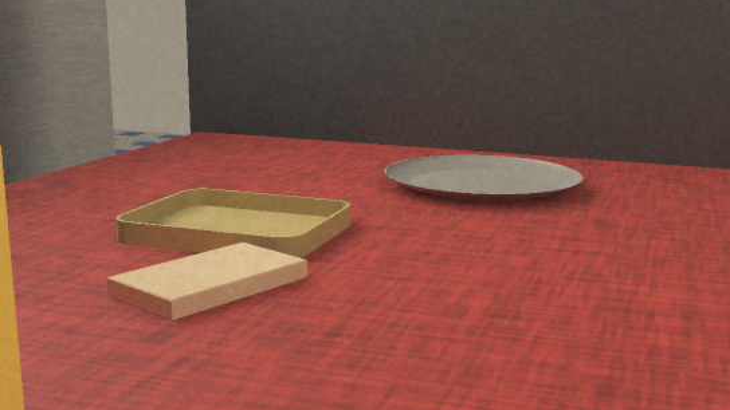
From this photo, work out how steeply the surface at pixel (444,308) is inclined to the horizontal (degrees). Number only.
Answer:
0
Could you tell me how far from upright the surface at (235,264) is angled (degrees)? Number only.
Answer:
90
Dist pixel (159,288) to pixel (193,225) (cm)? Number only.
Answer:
18.1
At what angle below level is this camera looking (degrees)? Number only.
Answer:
13
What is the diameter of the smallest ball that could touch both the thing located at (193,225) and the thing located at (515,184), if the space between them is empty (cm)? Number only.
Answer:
9.1
